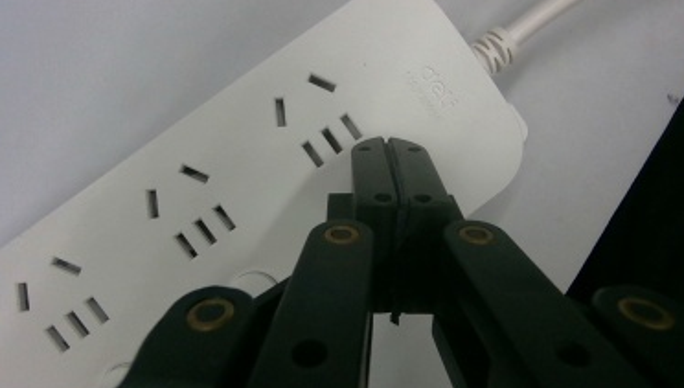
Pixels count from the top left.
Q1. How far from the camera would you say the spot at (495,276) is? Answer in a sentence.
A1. Relative to the camera, the spot at (495,276) sits at a depth of 6.4 centimetres.

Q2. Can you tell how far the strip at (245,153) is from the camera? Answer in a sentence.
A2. From the lens, the strip at (245,153) is about 10.9 centimetres away.

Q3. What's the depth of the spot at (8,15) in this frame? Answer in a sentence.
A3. Relative to the camera, the spot at (8,15) sits at a depth of 13.8 centimetres.

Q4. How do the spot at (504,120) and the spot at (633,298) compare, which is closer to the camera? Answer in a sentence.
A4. For the spot at (504,120) versus the spot at (633,298), closer to the camera is the spot at (633,298).

